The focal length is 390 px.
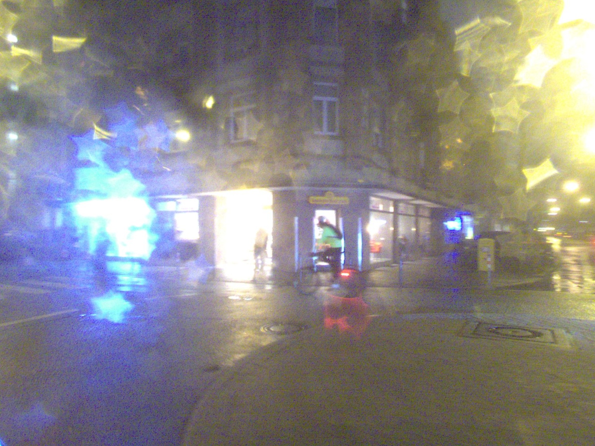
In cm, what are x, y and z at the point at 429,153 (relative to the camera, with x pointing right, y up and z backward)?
(834, 431, -2521)

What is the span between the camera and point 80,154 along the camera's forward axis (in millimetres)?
22167

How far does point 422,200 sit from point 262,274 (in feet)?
32.4

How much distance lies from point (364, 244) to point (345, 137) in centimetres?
665

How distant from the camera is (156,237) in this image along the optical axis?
1827 cm

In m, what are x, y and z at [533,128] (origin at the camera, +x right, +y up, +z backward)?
(9.34, 3.62, -15.93)

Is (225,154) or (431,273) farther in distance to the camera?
(225,154)

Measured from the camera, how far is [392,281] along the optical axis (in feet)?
41.0

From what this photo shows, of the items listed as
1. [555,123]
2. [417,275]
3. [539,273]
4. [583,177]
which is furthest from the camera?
[583,177]

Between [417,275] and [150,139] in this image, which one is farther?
[150,139]

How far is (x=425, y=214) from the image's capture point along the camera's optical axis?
918 inches

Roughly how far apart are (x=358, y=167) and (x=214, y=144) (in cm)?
615

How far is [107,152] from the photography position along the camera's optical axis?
806 inches

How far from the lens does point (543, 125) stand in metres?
17.5

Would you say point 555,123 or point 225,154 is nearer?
point 225,154

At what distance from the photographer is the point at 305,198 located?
14.4 m

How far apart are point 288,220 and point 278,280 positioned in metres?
2.79

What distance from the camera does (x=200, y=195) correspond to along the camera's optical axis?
1626cm

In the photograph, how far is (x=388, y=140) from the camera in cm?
1836

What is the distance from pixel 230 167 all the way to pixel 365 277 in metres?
8.94

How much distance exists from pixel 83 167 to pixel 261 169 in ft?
42.1

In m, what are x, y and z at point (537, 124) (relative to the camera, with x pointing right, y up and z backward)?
(9.38, 3.77, -15.79)

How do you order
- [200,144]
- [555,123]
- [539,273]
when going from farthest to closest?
[555,123]
[200,144]
[539,273]
